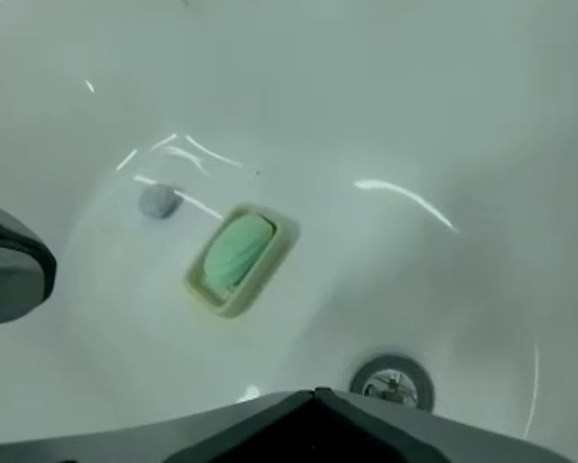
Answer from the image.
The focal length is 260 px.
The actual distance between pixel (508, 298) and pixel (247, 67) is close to 34.3 cm.
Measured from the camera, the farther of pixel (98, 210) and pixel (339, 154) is pixel (98, 210).
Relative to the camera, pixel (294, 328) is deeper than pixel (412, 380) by 5.5 cm.
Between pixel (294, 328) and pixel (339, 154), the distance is 18.9 cm.
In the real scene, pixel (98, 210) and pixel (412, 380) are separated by 57.8 cm, point to point.
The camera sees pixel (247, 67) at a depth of 26.6 cm.
